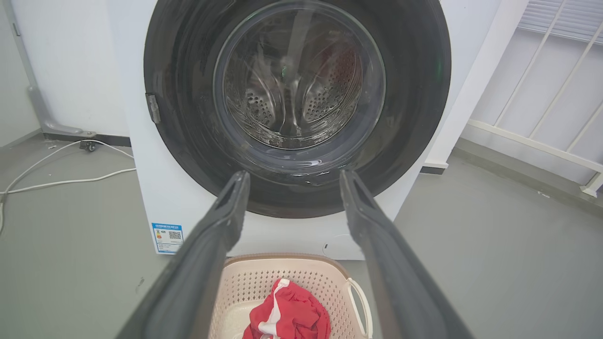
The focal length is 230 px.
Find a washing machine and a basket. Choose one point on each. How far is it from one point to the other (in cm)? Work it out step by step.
Washing machine: pixel (288, 90), depth: about 78.5 cm
Basket: pixel (252, 272), depth: about 52.5 cm
Offset across the image: about 49.9 cm
Depth offset = 78.5 - 52.5 = 26.0 cm
Straight-line distance = sqrt(offset across the image^2 + depth offset^2) = sqrt(49.9^2 + 26.0^2) = 56.3 cm
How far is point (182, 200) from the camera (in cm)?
51.7
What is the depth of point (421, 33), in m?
0.334
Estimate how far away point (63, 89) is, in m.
0.909
